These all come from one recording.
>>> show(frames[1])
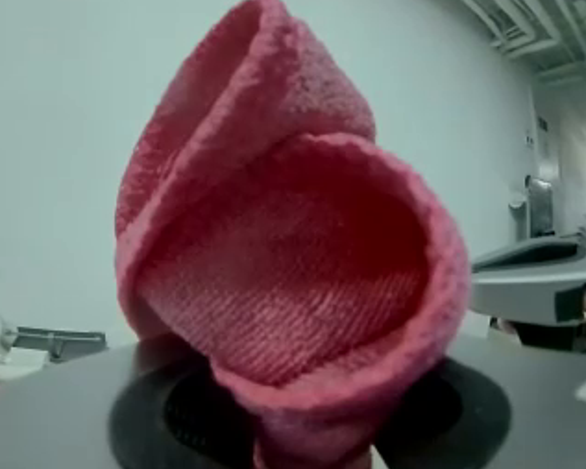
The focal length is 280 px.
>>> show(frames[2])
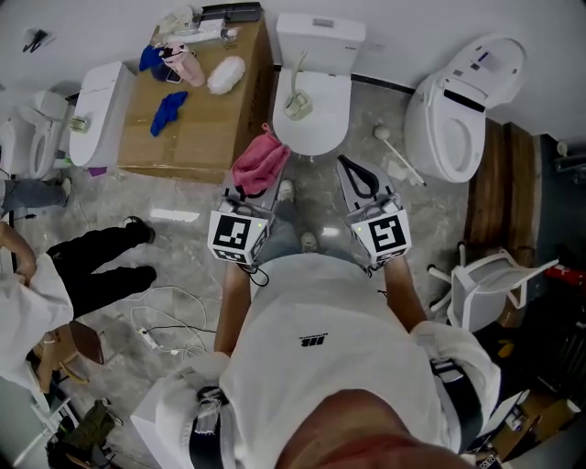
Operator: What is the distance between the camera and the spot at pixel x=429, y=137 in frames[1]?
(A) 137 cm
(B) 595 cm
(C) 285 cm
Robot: (A) 137 cm
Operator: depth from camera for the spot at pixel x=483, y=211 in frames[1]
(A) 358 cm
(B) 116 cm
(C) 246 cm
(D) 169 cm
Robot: (D) 169 cm
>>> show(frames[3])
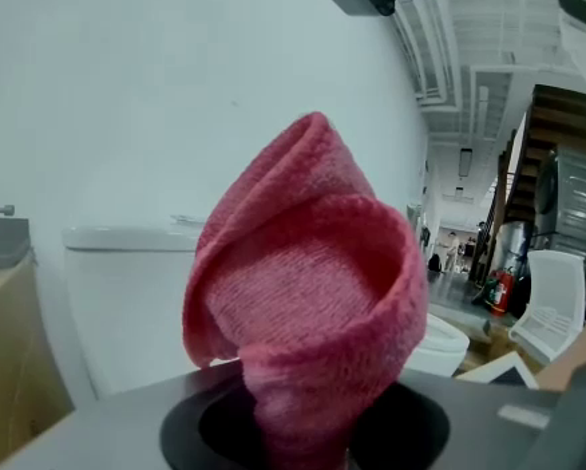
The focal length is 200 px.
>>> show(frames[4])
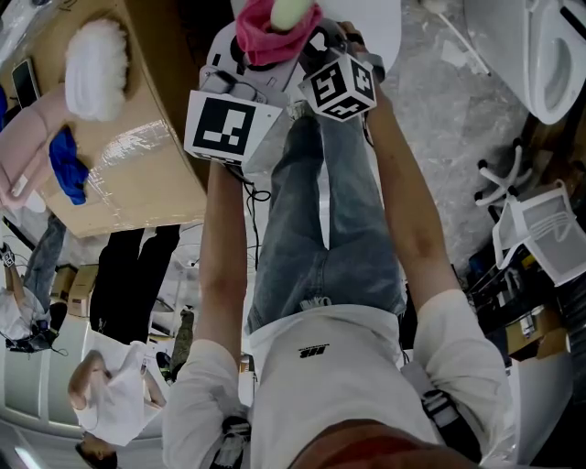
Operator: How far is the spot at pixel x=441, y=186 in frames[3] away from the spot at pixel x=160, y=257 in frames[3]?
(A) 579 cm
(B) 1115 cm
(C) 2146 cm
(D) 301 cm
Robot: (A) 579 cm
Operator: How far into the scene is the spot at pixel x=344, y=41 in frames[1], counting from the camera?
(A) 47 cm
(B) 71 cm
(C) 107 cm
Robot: (C) 107 cm
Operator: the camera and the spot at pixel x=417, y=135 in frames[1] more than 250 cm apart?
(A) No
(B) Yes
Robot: (A) No
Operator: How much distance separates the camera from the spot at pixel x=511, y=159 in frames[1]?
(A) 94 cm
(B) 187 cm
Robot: (B) 187 cm
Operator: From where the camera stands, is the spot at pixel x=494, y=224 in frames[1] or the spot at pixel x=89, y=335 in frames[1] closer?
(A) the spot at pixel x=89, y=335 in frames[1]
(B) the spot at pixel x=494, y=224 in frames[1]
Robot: (A) the spot at pixel x=89, y=335 in frames[1]
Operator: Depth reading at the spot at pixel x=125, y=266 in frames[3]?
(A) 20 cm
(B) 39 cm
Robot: (A) 20 cm
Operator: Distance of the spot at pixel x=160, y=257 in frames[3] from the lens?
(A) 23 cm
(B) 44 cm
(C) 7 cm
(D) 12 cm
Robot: (A) 23 cm
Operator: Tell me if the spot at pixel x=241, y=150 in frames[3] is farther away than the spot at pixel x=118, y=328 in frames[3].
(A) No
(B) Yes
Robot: (B) Yes
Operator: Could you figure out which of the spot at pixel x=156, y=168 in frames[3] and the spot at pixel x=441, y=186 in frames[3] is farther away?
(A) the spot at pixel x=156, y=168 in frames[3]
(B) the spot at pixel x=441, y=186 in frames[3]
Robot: (B) the spot at pixel x=441, y=186 in frames[3]
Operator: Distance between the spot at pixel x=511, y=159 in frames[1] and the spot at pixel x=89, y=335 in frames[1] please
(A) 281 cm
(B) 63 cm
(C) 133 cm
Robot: (A) 281 cm
